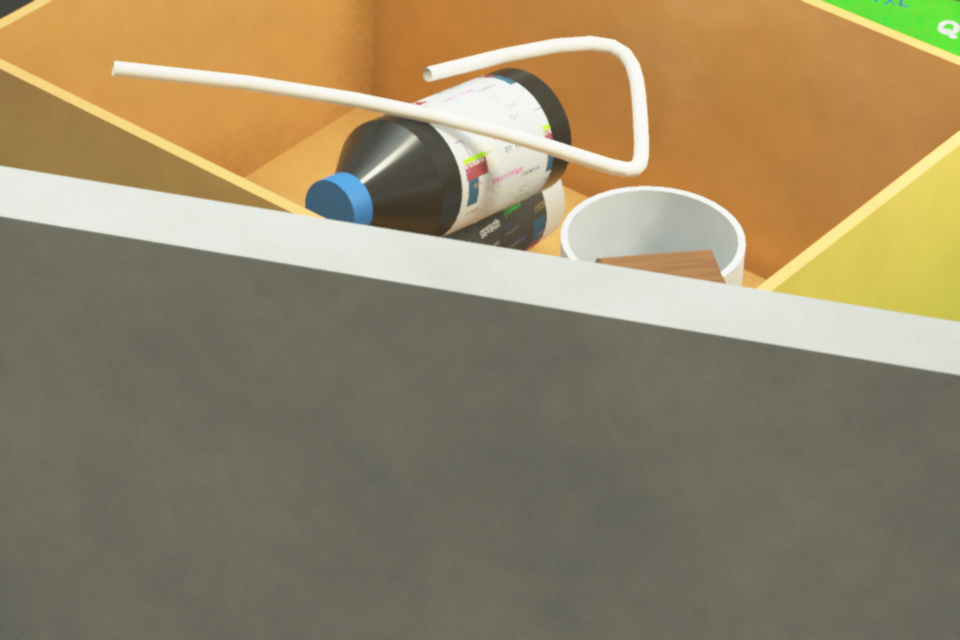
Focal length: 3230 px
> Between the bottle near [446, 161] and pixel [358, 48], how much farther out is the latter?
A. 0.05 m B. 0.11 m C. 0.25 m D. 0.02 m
C
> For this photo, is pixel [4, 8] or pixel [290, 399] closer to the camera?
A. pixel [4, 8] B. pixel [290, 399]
B
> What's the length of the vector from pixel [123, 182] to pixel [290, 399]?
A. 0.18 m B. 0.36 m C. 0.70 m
C
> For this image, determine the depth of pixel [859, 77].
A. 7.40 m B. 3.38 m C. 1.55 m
C
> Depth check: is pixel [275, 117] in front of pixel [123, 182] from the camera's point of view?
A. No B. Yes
A
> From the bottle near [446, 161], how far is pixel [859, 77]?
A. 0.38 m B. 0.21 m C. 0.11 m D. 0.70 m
B
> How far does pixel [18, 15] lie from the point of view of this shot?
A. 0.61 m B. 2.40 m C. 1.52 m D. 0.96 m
C
